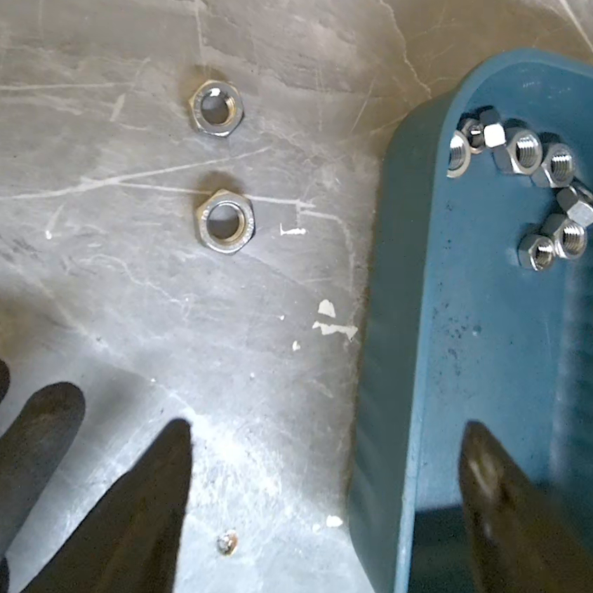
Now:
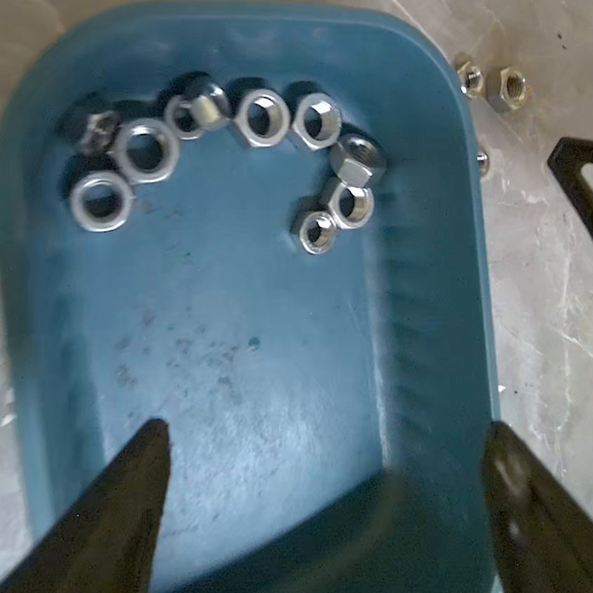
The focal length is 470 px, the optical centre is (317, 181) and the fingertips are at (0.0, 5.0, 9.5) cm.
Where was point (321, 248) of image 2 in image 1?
[542, 267]
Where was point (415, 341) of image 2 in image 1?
out of view
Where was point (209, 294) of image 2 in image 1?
[456, 278]
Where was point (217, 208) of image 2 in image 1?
[472, 211]
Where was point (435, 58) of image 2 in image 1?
out of view
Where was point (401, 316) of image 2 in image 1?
[590, 348]
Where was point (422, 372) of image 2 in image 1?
out of view
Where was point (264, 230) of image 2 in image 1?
[498, 240]
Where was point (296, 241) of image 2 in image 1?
[521, 257]
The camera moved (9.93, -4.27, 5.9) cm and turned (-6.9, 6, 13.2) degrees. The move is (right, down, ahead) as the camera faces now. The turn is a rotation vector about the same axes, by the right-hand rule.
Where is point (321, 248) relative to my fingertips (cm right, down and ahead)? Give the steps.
Match in image 1: (542, 267)
Lens distortion: small
With the camera's turn undone = (542, 267) rotated by (6.9, -6, -13.2) degrees = (489, 162)
Shift in x = 489 - 321 = 168 px
Pixels from centre = 489 - 317 = 172 px
Depth = (focal length × move right - pixels from centre × move ahead) / shift = (470 × 9.93 - 172 × 5.9) / 168 = (4667.1 - 1014.8) / 168 = 3652.3 / 168 = 21.7 cm
Right of the camera ≈ 0.2 cm
Down from the camera ≈ 2.9 cm
From the fingertips = (right, down, depth) - fingertips = (0.2, 2.9, 21.7) - (0.0, 5.0, 9.5) = (0.2, -2.1, 12.2) cm
Between the fingers? no
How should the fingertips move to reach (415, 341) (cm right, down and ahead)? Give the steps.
Match in image 1: out of view, so can't triangulate
Depth ≈ 22.6 cm
Right of the camera ≈ 4.7 cm
Down from the camera ≈ 7.2 cm
From the fingertips = (right, down, depth) - fingertips = (4.7, 7.2, 22.6) - (0.0, 5.0, 9.5) = (4.7, 2.2, 13.1) cm
Between the fingers? no
